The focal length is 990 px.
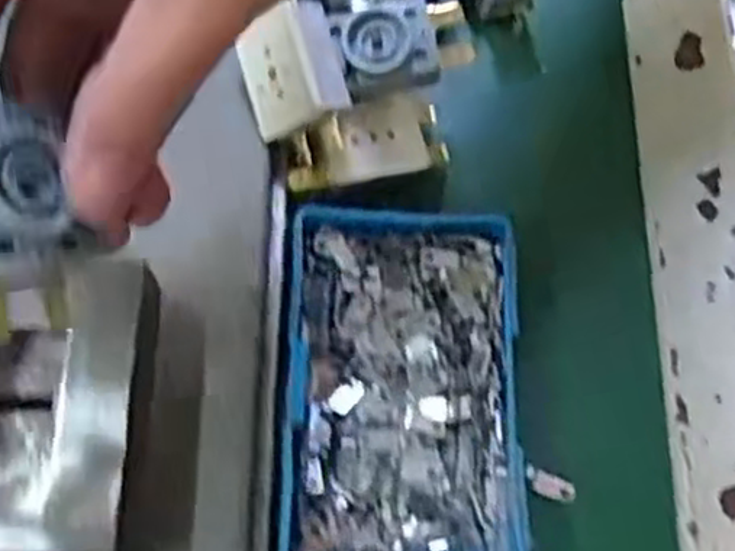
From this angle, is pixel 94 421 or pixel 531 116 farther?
pixel 531 116

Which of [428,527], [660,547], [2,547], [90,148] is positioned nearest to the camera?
[90,148]

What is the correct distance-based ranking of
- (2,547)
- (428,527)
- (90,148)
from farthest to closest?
(428,527), (2,547), (90,148)

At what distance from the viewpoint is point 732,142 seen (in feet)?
1.173

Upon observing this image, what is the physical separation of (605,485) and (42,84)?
233 millimetres

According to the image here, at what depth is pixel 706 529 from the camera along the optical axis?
0.308 metres

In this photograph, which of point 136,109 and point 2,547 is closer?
point 136,109

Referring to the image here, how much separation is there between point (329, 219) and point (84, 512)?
11.9 centimetres

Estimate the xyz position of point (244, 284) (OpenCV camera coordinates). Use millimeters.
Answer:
(-39, 3, 316)

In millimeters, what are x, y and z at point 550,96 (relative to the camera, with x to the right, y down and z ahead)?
(69, -68, 374)

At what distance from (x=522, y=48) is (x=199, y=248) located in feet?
0.486

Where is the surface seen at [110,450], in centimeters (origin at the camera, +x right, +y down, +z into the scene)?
(-6.7, 4.6, 26.2)

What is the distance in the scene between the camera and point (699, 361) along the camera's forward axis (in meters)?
0.327

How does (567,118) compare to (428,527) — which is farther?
(567,118)

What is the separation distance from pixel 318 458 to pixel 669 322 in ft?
0.412

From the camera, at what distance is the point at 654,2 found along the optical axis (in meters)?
0.381

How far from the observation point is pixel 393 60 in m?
0.321

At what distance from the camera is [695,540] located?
12.08 inches

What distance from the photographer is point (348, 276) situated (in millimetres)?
324

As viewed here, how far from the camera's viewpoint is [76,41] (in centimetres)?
23.1

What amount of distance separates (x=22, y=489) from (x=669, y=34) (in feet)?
0.913

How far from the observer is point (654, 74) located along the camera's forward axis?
1.205 ft

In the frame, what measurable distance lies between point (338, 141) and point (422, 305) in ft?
0.202
